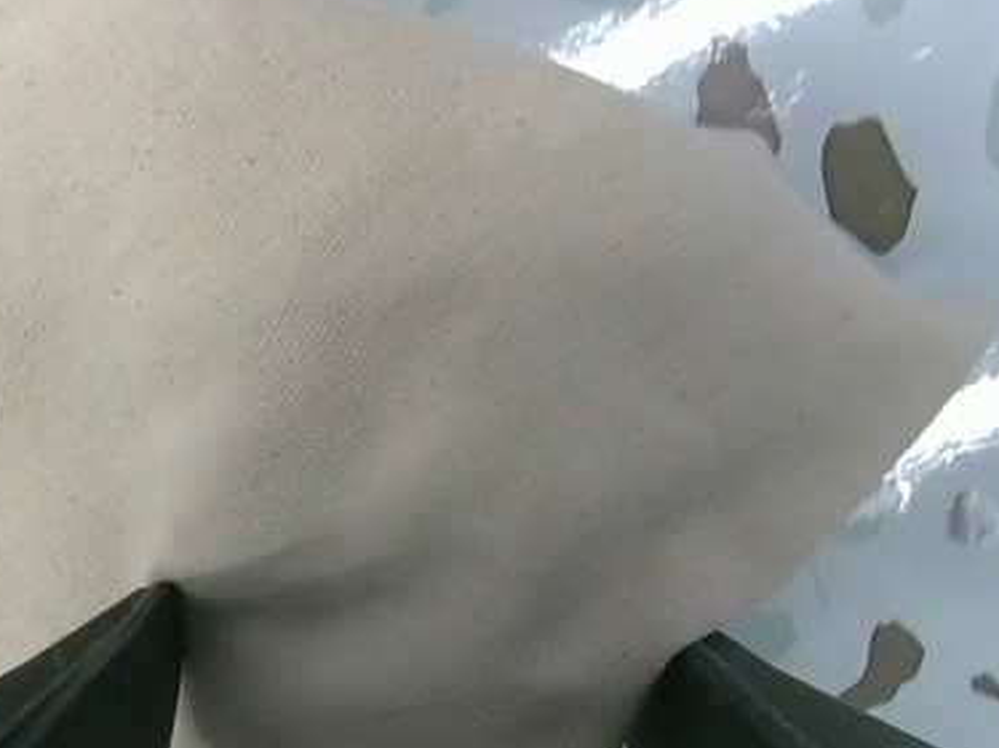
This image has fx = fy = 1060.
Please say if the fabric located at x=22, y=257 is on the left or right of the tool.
Pretty sure it's left.

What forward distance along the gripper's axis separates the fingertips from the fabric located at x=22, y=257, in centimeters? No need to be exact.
Approximately 4 cm.

